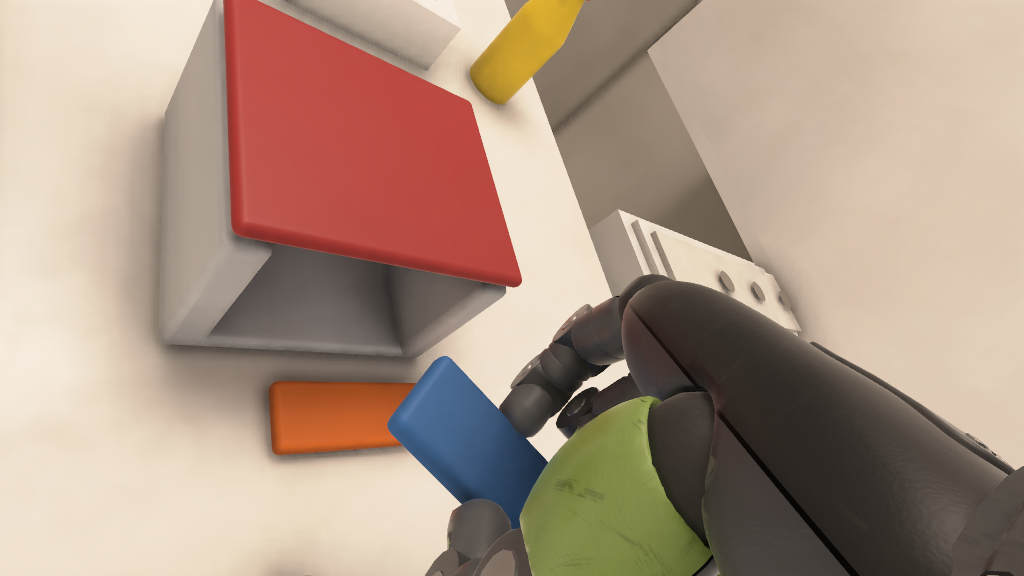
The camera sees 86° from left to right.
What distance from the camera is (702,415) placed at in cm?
8.5

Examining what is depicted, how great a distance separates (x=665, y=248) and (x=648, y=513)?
0.520 metres

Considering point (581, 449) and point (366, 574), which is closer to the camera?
point (581, 449)

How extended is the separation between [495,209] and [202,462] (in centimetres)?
15.3

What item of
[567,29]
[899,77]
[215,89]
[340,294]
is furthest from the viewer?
[899,77]

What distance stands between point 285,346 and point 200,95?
0.342 ft

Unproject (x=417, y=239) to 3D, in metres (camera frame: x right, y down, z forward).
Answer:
(-0.035, -0.018, 0.207)

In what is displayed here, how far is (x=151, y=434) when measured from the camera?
0.636 ft

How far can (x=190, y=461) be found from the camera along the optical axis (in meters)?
0.198

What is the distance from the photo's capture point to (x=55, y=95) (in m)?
0.229

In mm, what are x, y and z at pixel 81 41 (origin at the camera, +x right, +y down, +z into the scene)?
(-194, -111, 248)

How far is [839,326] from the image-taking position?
0.731m

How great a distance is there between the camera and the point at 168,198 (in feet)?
0.740

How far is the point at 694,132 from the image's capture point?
92.5 centimetres

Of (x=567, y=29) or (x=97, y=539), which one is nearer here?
(x=97, y=539)

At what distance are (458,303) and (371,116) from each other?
0.087 meters

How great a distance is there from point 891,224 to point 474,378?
25.76 inches

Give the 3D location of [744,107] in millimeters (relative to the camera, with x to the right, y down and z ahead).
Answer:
(366, -284, 867)

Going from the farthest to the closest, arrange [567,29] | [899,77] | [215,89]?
[899,77] > [567,29] > [215,89]

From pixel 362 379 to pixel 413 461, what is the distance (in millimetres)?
46

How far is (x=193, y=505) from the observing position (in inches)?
7.56

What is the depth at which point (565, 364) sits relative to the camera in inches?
6.73

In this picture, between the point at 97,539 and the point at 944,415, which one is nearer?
the point at 97,539
